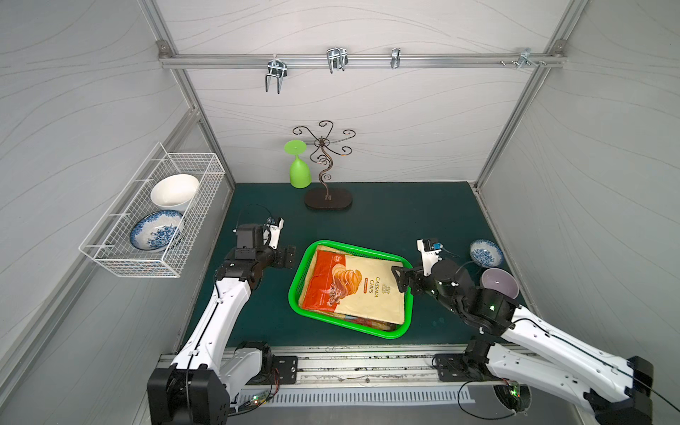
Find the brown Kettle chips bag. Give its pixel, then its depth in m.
(375, 324), 0.788 m
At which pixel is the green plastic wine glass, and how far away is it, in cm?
(300, 180), 98.8 cm
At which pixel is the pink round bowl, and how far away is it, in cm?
(500, 281), 90.6 cm
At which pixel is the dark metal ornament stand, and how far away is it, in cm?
(317, 199), 117.1 cm
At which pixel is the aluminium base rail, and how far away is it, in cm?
(369, 375), 74.2 cm
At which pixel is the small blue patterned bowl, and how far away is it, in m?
(487, 253), 0.993 m
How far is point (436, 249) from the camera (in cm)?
64.0
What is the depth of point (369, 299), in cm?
77.7
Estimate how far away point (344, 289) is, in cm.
77.9
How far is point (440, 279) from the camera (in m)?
0.539
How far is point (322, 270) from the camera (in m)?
0.821
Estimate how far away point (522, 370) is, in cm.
57.6
